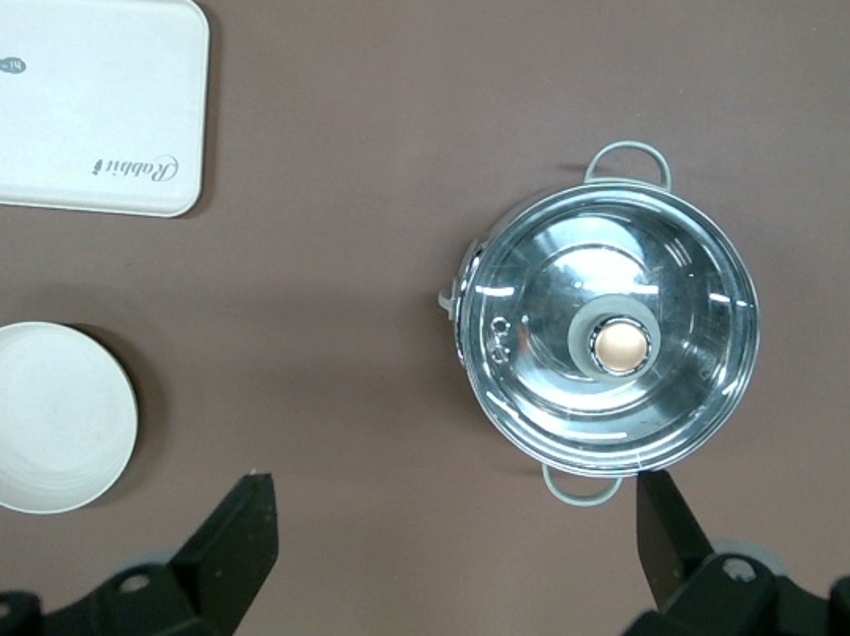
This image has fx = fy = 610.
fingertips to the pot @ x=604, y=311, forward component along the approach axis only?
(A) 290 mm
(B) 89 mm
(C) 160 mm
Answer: A
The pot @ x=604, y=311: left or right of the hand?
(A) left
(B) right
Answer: B
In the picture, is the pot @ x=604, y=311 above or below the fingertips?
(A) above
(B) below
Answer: A
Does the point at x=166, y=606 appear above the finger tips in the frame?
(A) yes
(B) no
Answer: B
